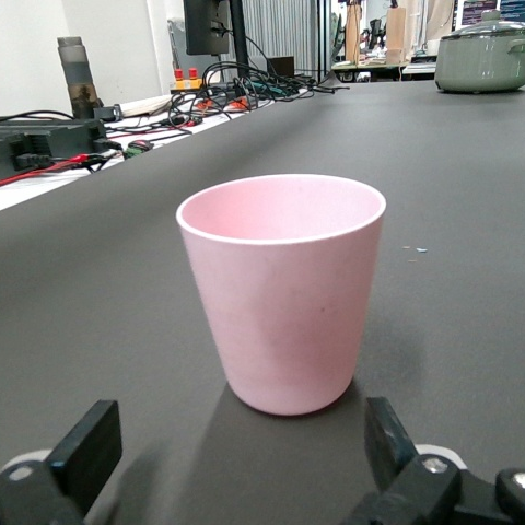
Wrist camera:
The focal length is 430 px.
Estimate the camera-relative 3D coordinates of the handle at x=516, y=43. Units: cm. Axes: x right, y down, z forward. (60.2, -55.0, 103.0)
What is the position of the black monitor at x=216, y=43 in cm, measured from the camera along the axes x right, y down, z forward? (-17.6, -71.2, 133.9)
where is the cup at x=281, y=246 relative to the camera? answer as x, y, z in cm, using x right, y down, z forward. (0.3, -0.6, 12.4)
